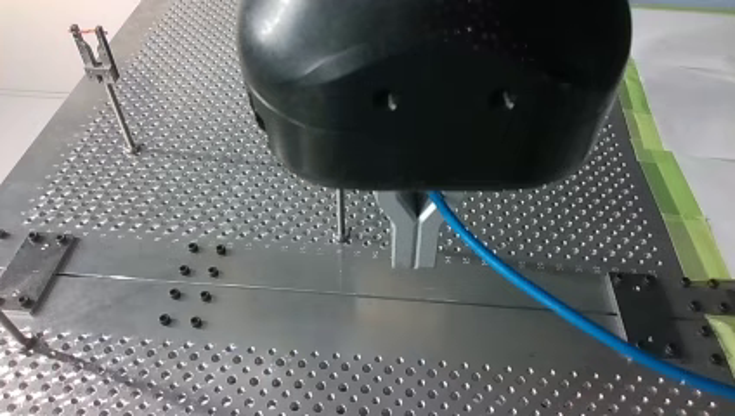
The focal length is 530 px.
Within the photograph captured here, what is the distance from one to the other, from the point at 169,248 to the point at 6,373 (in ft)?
0.598

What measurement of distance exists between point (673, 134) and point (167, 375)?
2.329 feet

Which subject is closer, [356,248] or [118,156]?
[356,248]

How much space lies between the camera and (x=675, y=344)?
1.674 ft

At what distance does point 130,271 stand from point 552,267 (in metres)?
0.446

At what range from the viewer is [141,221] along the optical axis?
597 millimetres

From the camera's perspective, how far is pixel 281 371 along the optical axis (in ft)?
1.575

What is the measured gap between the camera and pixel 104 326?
50.6 cm

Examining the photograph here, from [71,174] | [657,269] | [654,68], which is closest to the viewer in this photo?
[657,269]

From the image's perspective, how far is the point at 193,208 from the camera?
61.3 cm

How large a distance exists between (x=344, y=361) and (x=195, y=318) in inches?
5.99

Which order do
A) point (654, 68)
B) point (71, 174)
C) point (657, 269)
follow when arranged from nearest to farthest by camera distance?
point (657, 269) → point (71, 174) → point (654, 68)

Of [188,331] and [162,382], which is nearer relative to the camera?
[162,382]

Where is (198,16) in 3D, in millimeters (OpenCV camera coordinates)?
(-300, -351, 915)

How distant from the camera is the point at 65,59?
5.782 feet

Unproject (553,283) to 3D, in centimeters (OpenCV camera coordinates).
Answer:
(19.1, 6.7, 55.6)

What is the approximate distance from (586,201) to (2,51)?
192.9cm

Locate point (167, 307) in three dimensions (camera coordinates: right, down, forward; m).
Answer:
(-0.202, 0.087, 0.522)

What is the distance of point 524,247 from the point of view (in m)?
0.589

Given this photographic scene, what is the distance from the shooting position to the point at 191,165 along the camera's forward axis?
662 millimetres

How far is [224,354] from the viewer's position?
19.30 inches

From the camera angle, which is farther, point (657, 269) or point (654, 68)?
point (654, 68)

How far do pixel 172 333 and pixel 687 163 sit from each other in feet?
2.170
